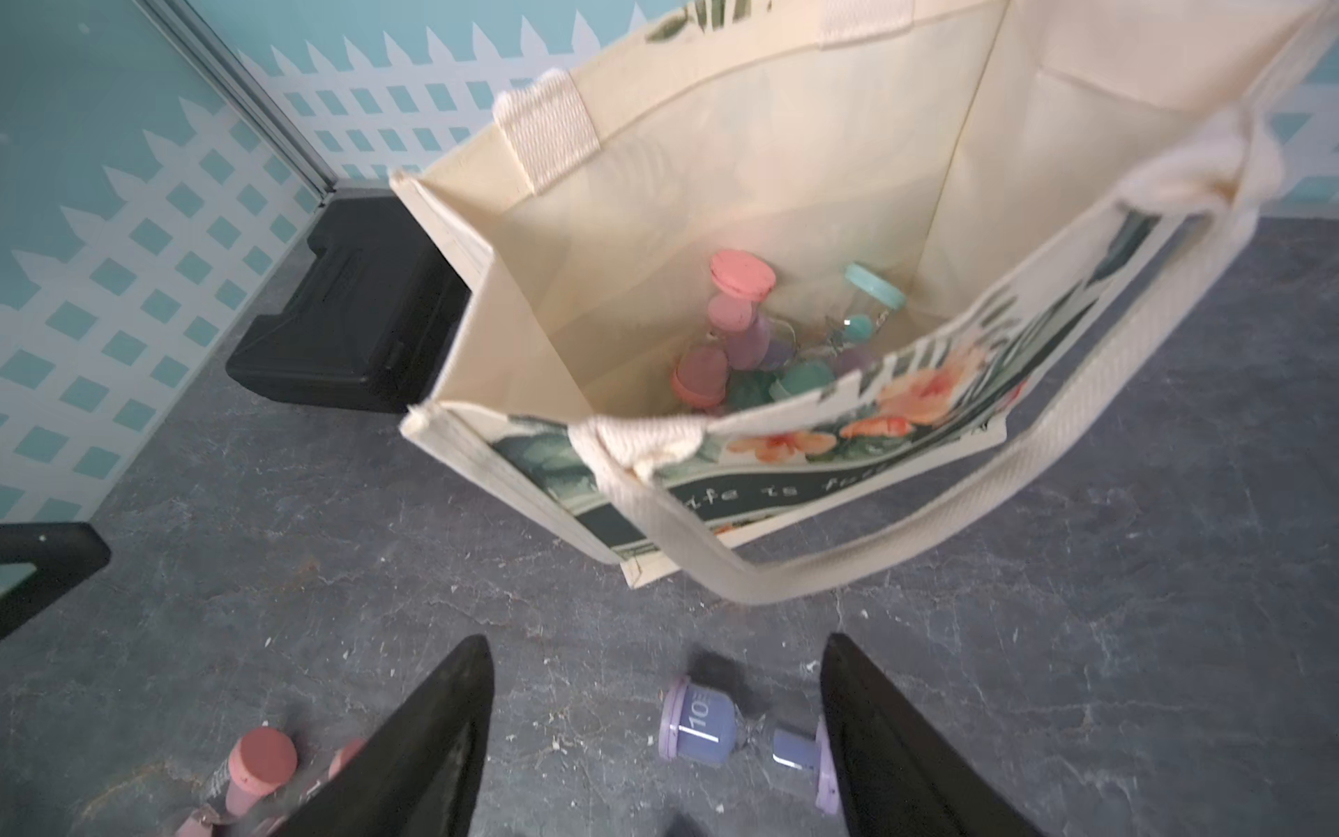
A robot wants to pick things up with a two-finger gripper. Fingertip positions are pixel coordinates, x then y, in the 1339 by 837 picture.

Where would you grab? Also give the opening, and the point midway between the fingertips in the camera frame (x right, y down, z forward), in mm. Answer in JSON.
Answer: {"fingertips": [[656, 706], [752, 736]], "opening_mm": 62, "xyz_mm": [27, 181, 290]}

